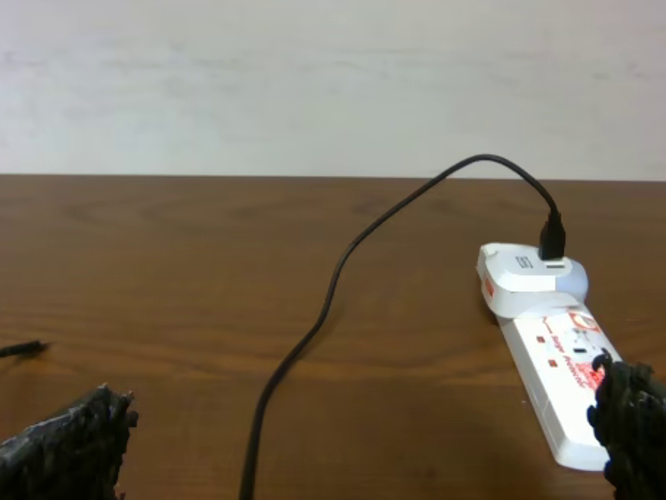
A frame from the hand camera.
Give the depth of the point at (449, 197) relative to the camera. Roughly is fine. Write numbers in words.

Fifty-six centimetres.

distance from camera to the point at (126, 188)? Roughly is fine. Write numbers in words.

Fifty-nine centimetres.

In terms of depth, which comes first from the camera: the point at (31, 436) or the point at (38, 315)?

The point at (31, 436).

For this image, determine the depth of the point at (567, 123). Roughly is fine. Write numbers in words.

Fifty-seven centimetres.

